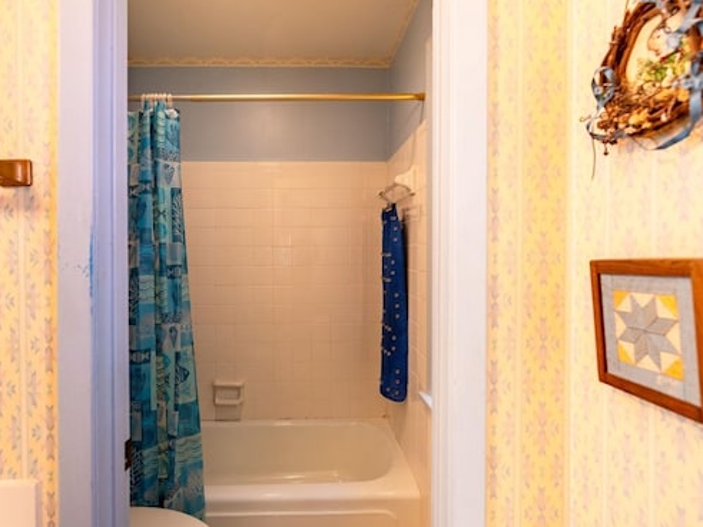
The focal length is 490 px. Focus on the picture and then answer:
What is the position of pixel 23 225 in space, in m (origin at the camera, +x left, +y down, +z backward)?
(0.60, -0.07, -0.84)

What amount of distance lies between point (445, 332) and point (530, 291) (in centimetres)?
18

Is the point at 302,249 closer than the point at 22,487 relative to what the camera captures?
No

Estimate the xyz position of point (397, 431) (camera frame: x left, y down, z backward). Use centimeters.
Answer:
(-22, 84, -249)

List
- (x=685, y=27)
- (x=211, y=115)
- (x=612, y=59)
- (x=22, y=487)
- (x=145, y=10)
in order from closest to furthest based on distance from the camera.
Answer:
(x=685, y=27), (x=612, y=59), (x=22, y=487), (x=145, y=10), (x=211, y=115)

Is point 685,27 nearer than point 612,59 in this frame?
Yes

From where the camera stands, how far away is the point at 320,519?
1.93 m

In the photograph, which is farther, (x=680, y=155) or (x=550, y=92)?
(x=550, y=92)

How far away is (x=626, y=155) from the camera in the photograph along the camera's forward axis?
2.34 ft

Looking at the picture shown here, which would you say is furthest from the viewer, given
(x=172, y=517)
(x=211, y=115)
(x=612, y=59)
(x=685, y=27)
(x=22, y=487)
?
(x=211, y=115)

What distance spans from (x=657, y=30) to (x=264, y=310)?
2.38 meters

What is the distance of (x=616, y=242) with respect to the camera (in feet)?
2.42

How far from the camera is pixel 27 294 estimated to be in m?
0.85

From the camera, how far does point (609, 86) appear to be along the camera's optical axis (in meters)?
0.70

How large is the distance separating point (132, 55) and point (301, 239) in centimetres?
136

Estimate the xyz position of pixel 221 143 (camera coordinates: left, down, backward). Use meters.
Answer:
(0.75, -0.68, -2.71)

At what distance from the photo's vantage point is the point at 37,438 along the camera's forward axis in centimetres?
85

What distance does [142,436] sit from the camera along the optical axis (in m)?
1.78

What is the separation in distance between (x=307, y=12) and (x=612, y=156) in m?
1.80

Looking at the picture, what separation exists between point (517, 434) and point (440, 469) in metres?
0.16

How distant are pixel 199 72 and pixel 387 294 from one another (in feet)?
5.29

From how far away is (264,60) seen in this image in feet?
8.68

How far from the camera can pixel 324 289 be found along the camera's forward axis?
2.80 meters
